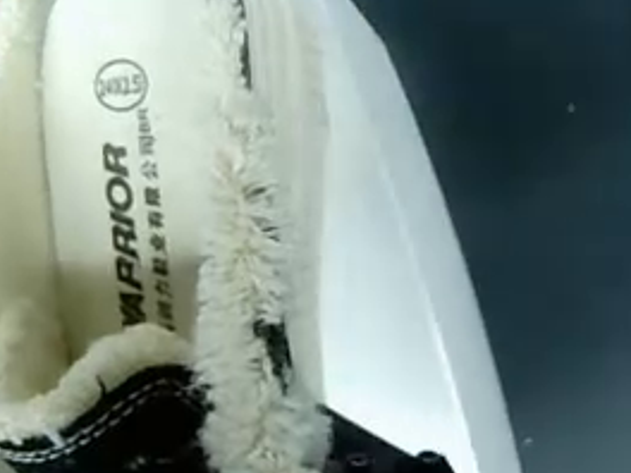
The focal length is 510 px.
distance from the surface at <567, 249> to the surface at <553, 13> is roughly fifteen centimetres
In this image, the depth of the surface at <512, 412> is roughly twenty-eight centimetres.
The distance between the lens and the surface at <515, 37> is twenty-nine centimetres.
